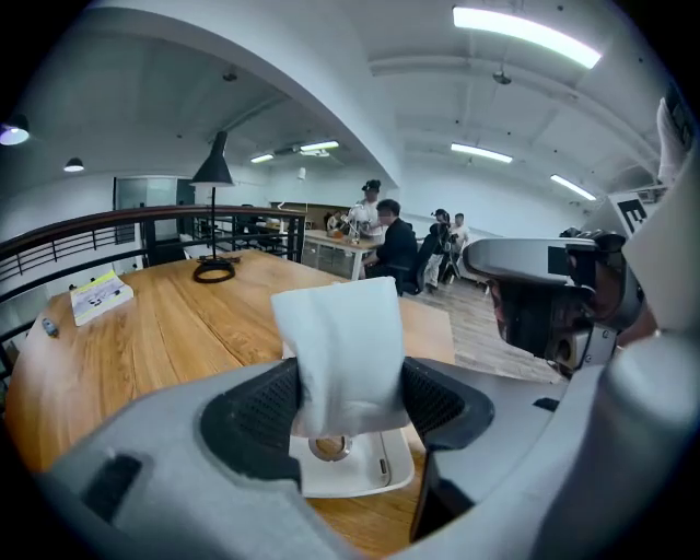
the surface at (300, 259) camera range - 5.8 ft
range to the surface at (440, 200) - 12.6 ft
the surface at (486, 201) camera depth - 10.8 ft
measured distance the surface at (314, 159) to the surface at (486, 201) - 18.2 ft
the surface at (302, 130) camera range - 11.6 ft
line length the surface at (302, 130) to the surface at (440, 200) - 13.8 ft
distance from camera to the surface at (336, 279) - 2.1 ft
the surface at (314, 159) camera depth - 16.6 ft
